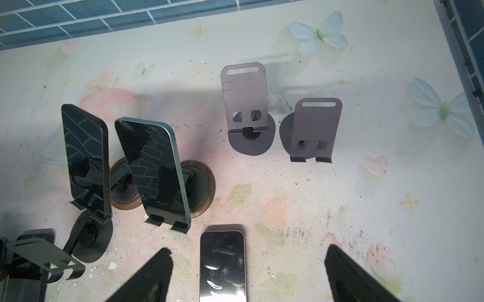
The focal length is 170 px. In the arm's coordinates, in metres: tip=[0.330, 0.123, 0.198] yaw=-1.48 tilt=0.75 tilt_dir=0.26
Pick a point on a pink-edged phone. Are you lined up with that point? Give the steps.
Pink-edged phone: pixel (222, 263)
Going straight down, the gripper lands at: (263, 224)
Offset right in the picture ~ -0.063 m
Offset up in the picture ~ -0.053 m
Picture right, in the arm's axes = (cos(yaw), sin(yaw)) = (cos(-1.48), sin(-1.48)) = (0.091, -0.996)
Picture up, in the arm's axes = (-sin(yaw), cos(yaw)) = (0.996, 0.091)
Move = offset right * picture right + offset up * picture up = -0.063 * (0.091, -0.996) + (-0.053) * (0.996, 0.091) = (-0.059, 0.058) m
Target = tip + move = (0.330, 0.123) + (-0.059, 0.058) = (0.271, 0.181) m
Distance to move = sqrt((-0.059)**2 + 0.058**2) = 0.083 m
Lined up (within 0.02 m)? 0.083 >= 0.02, so no
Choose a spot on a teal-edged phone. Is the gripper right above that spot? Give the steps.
Teal-edged phone: pixel (154, 167)
Going straight down, the gripper lands at: (263, 224)
Offset right in the picture ~ -0.121 m
Offset up in the picture ~ 0.068 m
Picture right, in the arm's axes = (cos(yaw), sin(yaw)) = (cos(-1.48), sin(-1.48)) = (0.091, -0.996)
Picture up, in the arm's axes = (-sin(yaw), cos(yaw)) = (0.996, 0.091)
Move = offset right * picture right + offset up * picture up = -0.121 * (0.091, -0.996) + 0.068 * (0.996, 0.091) = (0.057, 0.127) m
Target = tip + move = (0.330, 0.123) + (0.057, 0.127) = (0.387, 0.250) m
Distance to move = sqrt(0.057**2 + 0.127**2) = 0.139 m
Lined up (within 0.02 m)? 0.139 >= 0.02, so no
